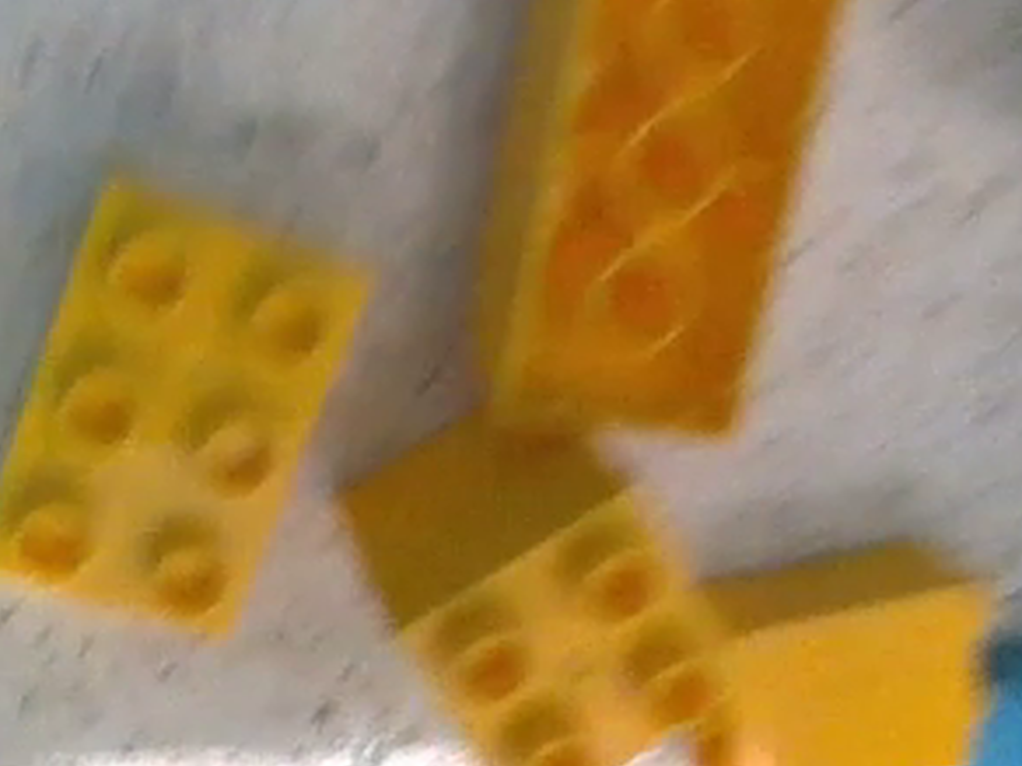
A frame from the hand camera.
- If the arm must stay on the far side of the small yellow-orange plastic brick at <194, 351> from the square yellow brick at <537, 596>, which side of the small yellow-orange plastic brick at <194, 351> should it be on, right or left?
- left
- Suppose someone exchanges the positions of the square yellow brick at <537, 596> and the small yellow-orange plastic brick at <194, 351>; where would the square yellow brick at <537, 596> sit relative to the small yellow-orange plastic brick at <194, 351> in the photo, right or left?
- left
